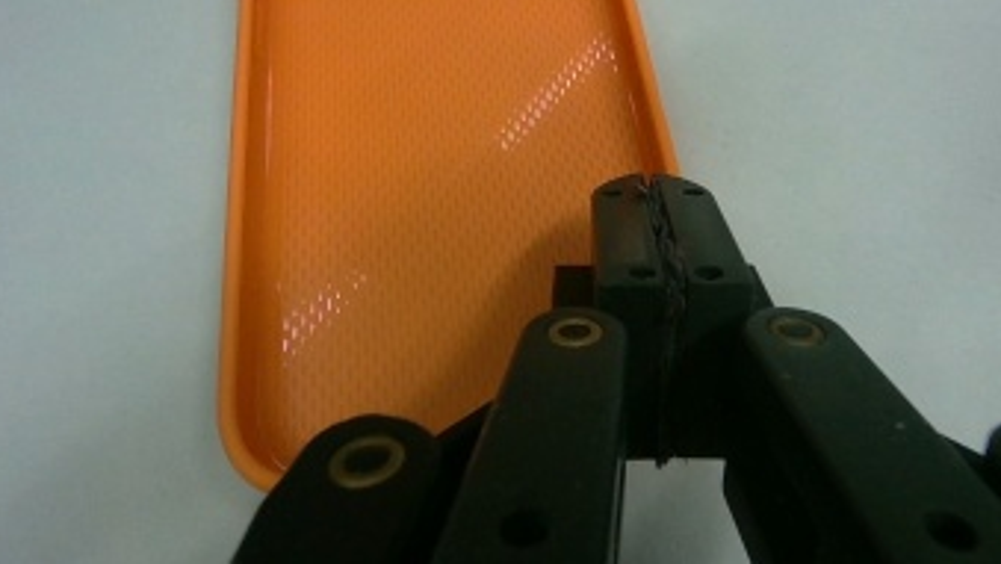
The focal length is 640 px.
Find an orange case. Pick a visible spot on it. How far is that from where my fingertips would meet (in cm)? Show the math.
Where the fingertips would meet: at (642, 253), depth ≈ 11.4 cm
Orange case: at (447, 87), depth ≈ 12.6 cm
Forward = object depth - fingertip depth = 12.6 - 11.4 = 1.2 cm
Right of the fingertips ≈ -3.7 cm
Down from the fingertips ≈ -3.2 cm
Distance = √(forward² + right² + down²) = √(1.2² + (-3.7)² + (-3.2)²) = 5.0 cm
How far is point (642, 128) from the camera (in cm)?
12.4
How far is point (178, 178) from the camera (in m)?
0.117
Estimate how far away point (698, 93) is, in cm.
13.0
